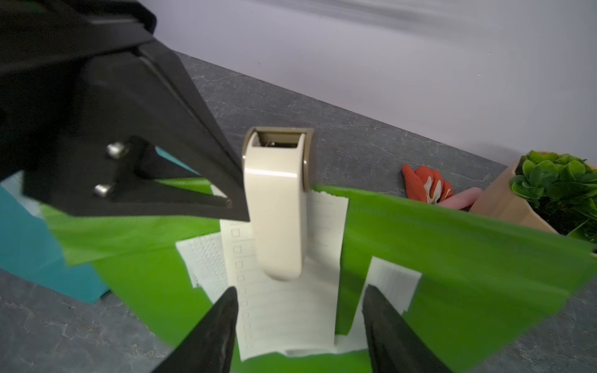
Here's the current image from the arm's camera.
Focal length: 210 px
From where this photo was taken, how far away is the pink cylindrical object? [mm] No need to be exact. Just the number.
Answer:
356
